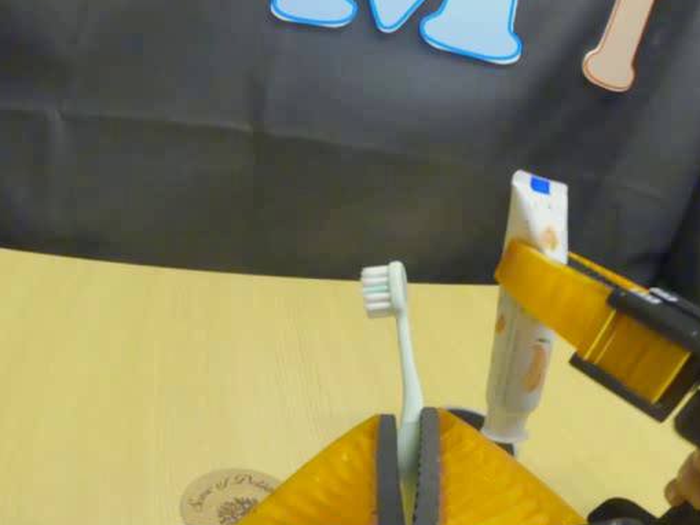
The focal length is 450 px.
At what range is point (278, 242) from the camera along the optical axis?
760 millimetres

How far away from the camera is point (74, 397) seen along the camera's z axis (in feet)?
1.205

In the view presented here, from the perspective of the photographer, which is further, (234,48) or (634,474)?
(234,48)

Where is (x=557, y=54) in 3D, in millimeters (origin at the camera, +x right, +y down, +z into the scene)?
(359, -417, 631)

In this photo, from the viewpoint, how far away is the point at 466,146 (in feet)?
2.345

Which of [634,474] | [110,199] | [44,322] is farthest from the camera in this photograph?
[110,199]

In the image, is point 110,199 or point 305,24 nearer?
point 305,24

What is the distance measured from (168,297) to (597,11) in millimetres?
901

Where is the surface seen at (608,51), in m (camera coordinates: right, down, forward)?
(0.478, -0.449, 0.633)

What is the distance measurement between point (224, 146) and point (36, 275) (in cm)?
37.4

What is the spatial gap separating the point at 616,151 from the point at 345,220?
57.1 cm

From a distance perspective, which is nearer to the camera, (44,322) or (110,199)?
(44,322)

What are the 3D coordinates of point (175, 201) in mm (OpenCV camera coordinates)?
(-295, -110, 691)

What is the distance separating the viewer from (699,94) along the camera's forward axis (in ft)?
2.185

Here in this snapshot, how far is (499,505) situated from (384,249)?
71.7cm

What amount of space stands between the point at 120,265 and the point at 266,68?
40.3 cm

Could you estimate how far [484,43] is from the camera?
0.627 meters

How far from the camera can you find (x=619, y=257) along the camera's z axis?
0.888m

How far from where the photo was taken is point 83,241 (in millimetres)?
691

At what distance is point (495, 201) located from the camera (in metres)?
0.779

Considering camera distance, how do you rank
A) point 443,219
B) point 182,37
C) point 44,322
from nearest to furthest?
1. point 44,322
2. point 182,37
3. point 443,219

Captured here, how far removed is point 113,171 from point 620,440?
862 millimetres

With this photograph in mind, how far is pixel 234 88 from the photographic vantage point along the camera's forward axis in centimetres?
61.8
